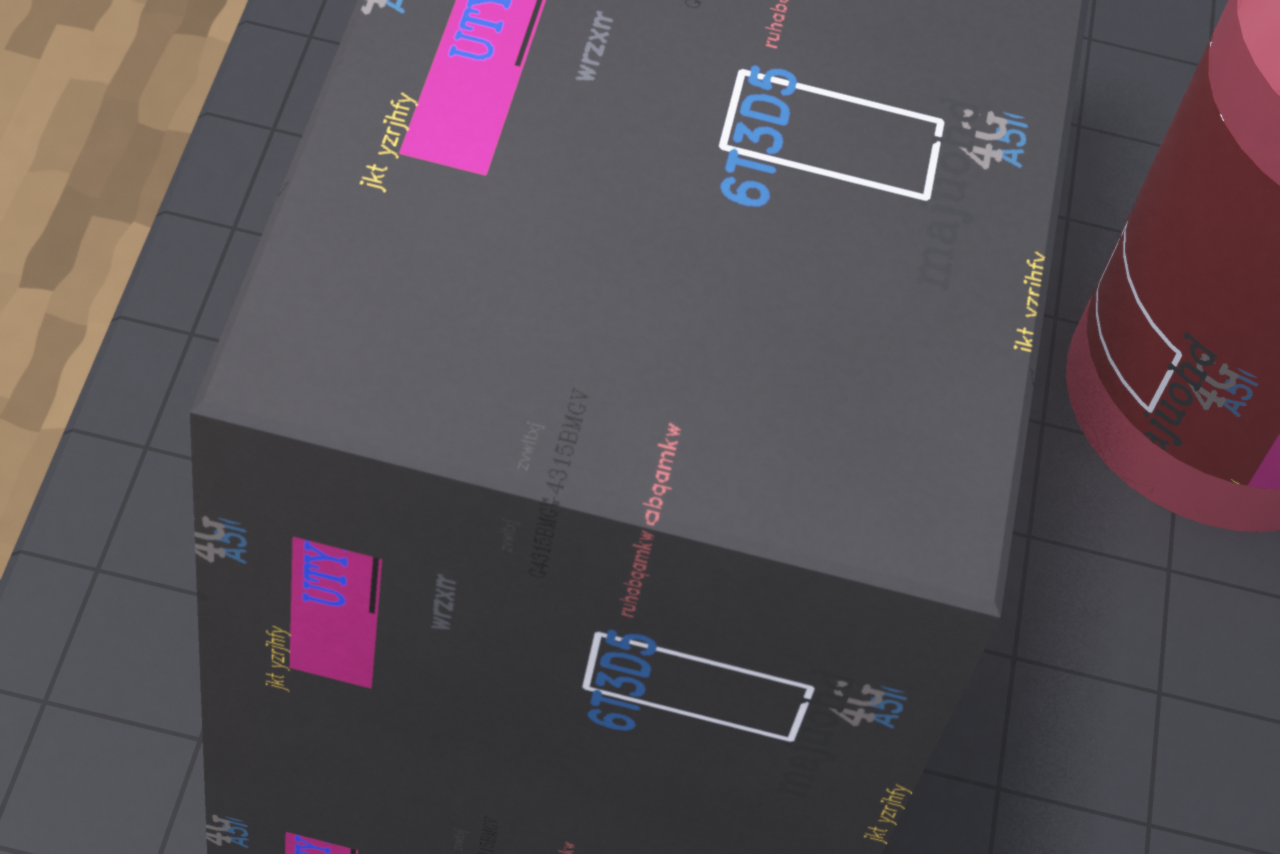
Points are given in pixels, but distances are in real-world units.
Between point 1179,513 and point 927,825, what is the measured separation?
0.289 feet

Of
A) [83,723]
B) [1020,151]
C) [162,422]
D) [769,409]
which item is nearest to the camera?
[769,409]

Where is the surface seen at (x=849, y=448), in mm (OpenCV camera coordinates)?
(17, 2, 190)

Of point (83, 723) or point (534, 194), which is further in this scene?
point (83, 723)

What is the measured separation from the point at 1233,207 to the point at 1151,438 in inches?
2.42

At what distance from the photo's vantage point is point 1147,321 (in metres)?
0.437

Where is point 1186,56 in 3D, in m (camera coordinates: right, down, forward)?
(0.123, -0.083, 0.534)

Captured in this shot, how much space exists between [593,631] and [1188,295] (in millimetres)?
250

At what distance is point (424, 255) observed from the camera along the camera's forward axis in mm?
196

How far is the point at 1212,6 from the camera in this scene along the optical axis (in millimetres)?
544

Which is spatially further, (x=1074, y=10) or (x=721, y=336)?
(x=1074, y=10)

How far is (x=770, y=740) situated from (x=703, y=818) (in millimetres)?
18

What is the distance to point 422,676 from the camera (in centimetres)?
21.0

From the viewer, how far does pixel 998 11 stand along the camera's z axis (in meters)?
0.221

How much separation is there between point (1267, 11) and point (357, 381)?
0.244 metres

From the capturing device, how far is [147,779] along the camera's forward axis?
400 mm

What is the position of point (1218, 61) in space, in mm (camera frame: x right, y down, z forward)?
(97, -62, 401)

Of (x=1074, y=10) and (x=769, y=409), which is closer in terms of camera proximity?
(x=769, y=409)

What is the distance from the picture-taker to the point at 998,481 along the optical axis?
0.190 meters

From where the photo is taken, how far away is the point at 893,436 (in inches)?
7.54

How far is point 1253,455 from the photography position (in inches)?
17.33

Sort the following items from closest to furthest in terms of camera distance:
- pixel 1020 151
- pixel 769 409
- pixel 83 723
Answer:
pixel 769 409, pixel 1020 151, pixel 83 723

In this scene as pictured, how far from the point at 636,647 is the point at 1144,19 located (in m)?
0.376
